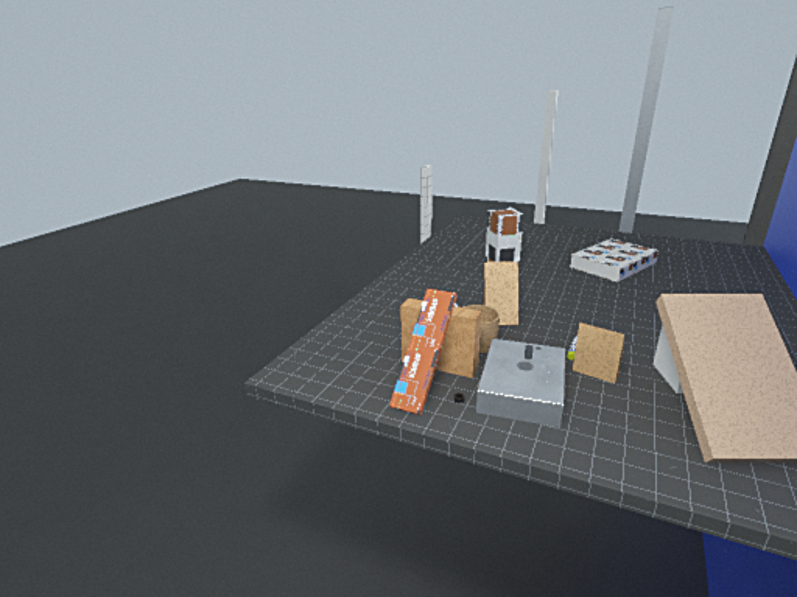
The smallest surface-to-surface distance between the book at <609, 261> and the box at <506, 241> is 0.144 metres.
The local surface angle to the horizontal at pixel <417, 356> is 41°.
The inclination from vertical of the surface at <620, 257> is 89°.
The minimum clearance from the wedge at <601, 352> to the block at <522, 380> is 0.017 metres.
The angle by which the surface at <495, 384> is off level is 1°.
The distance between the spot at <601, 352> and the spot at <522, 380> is 0.159 metres.
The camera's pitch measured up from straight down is 65°.
